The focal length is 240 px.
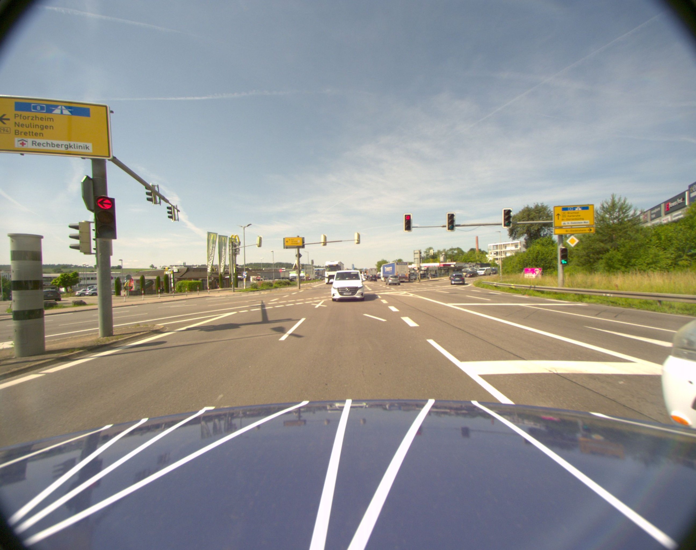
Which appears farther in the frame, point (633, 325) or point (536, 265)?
point (536, 265)

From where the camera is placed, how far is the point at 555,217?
1616cm

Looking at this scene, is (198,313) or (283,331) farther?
(198,313)

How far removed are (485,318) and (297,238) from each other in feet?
75.5

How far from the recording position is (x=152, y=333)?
7.46m

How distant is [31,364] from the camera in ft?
16.3

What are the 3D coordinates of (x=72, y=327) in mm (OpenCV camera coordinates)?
(-12274, 2219, 10848)

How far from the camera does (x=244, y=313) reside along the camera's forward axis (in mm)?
11829

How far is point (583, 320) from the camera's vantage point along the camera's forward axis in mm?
8673

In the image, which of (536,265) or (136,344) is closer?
(136,344)

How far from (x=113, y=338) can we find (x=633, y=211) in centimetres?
4081

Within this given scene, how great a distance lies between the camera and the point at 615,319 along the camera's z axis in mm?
9056

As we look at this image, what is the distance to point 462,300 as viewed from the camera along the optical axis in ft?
49.8

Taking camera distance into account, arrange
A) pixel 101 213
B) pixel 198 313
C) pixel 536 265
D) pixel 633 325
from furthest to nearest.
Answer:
1. pixel 536 265
2. pixel 198 313
3. pixel 633 325
4. pixel 101 213

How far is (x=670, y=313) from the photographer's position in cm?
1000

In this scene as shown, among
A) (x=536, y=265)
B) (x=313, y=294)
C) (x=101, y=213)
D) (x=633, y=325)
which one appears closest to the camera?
(x=101, y=213)

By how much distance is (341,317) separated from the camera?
31.0 feet

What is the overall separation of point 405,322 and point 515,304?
352 inches

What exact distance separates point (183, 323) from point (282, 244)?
1910 centimetres

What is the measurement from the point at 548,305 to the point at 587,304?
2.62m

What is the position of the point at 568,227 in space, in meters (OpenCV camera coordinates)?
(14.46, -3.29, 16.09)

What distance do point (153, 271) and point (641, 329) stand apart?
242 feet

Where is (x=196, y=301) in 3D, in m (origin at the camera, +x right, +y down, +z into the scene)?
(-12.96, 2.01, 20.76)
